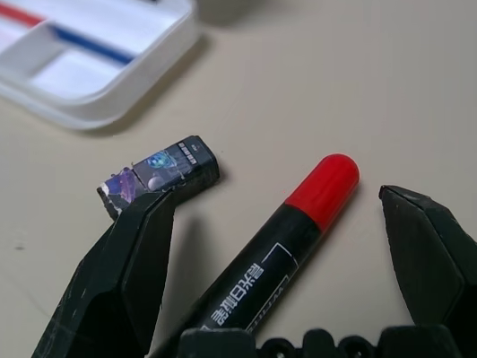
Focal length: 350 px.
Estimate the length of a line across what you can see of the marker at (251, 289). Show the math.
Physical size ~ 1.8 cm
Edge pixels: (226, 268), (271, 307)
Size in pixels = sqrt((271 - 226)**2 + (307 - 268)**2) = 60 px
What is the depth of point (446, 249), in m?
0.081
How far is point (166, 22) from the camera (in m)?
0.182
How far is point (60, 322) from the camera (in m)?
0.065
